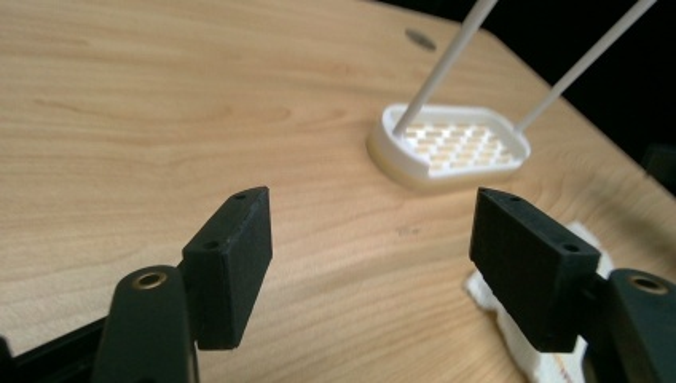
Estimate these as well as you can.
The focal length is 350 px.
Q1. Say whether the surface at <257, 230> sits closer to the lens than the surface at <281, 134> does. True or false?
A1. true

Q2. Identify the one closer to the camera: the surface at <117, 216> or the surface at <251, 281>. Answer in a sentence.
A2. It looks like the surface at <251, 281> is nearer.

Q3. Which lies at the greater depth: the surface at <134, 278> or the surface at <247, 138>? Answer in a sentence.
A3. The surface at <247, 138> is the more distant one.

Q4. What is the depth value of the surface at <125, 64>? Give it in mm. Answer in a sentence.
A4. I'd say 216 millimetres.

Q5. What is the direct line distance between the surface at <134, 278> and the surface at <257, 230>? Give it in mm. Tell me briefly.
A5. About 31 millimetres apart.

Q6. How far off is the surface at <247, 138> from the surface at <251, 281>? Give it in mm. Tell me briefly.
A6. Roughly 151 millimetres.

